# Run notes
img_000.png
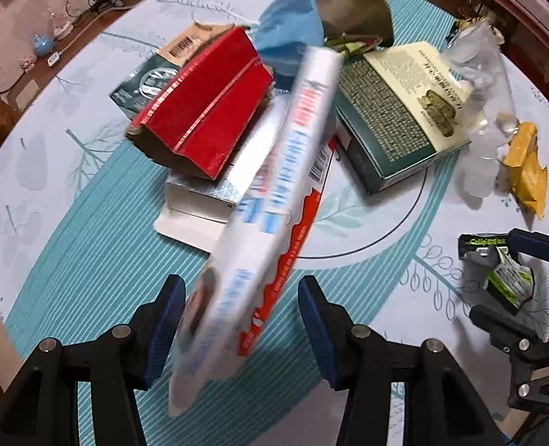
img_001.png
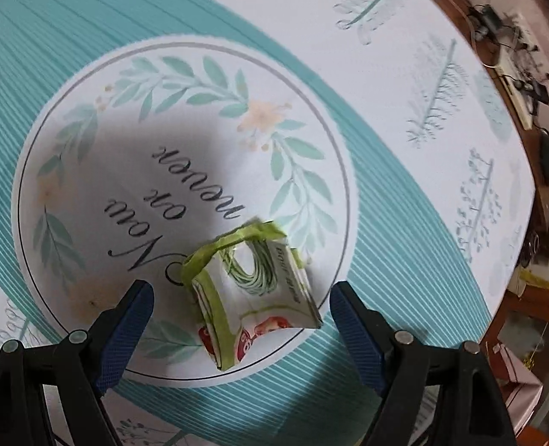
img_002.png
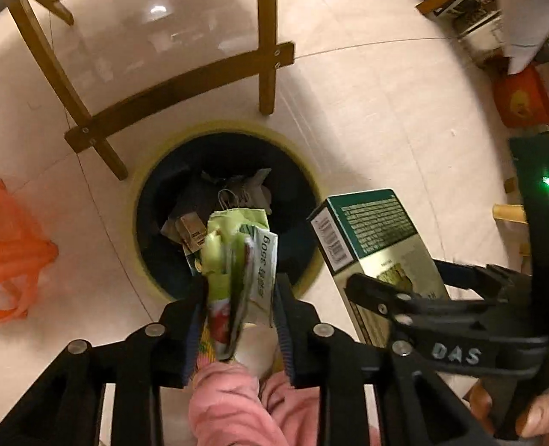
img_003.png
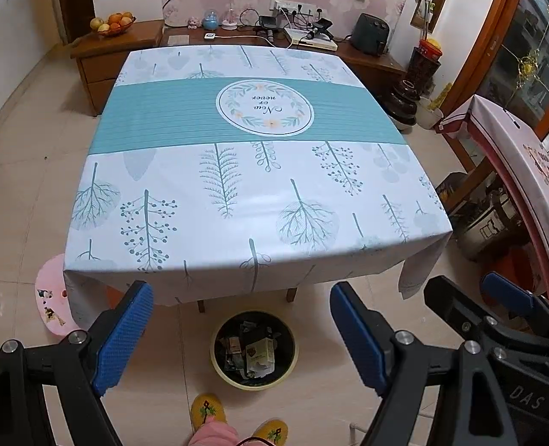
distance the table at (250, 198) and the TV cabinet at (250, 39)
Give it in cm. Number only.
159.2

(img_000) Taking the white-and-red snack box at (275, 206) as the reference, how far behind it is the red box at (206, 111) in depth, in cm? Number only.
2.1

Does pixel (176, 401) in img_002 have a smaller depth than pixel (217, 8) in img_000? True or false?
false

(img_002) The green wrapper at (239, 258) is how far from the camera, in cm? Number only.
11.5

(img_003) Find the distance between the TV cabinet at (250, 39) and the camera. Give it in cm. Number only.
145.3

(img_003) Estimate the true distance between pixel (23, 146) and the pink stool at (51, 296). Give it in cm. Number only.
137.6

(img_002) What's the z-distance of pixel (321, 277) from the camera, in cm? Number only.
63.1

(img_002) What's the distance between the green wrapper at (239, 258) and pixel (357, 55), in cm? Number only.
78.4

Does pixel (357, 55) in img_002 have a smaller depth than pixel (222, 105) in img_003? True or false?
false

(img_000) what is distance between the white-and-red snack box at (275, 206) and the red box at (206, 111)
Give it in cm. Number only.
6.7

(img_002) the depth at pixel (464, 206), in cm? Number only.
78.1

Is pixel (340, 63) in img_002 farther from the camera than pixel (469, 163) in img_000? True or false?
true

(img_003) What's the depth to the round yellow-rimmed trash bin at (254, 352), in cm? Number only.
74.7

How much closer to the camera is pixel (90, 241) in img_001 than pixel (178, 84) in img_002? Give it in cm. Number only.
23.3

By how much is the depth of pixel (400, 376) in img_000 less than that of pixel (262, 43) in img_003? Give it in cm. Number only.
137.5

